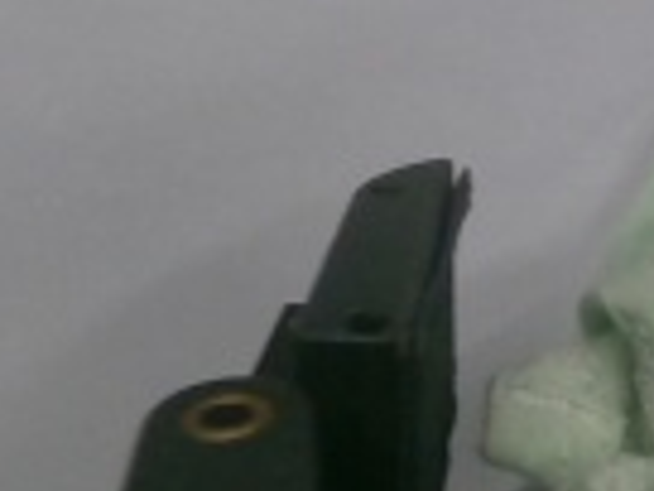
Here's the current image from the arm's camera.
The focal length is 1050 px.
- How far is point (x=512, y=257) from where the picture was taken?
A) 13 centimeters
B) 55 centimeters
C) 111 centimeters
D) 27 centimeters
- A
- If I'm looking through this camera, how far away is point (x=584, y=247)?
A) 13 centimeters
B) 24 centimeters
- A
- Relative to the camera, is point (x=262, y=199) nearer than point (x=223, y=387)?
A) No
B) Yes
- A
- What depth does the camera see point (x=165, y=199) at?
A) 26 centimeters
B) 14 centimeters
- B
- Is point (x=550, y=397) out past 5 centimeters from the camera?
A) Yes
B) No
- A
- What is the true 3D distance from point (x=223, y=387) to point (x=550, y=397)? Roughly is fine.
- 4 centimeters
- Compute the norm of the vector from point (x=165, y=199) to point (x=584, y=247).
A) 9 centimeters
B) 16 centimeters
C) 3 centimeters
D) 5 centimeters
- D
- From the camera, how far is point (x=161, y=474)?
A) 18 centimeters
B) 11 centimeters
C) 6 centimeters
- C
